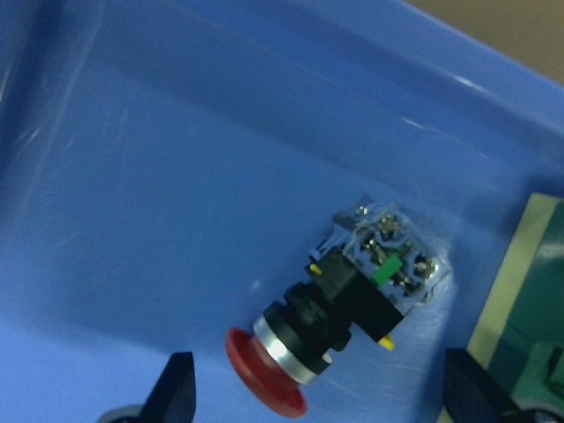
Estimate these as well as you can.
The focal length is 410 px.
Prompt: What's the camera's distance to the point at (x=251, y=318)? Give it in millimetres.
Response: Approx. 164 mm

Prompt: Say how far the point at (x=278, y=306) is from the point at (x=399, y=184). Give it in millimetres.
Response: Approx. 67 mm

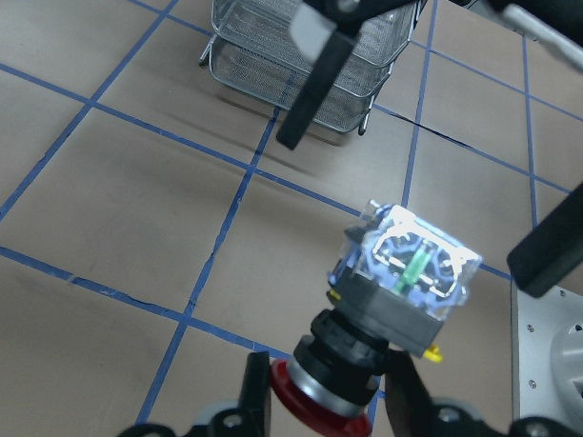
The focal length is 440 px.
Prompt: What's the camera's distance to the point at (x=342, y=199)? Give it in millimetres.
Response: Approx. 657 mm

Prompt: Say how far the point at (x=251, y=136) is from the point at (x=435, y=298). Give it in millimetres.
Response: Approx. 563 mm

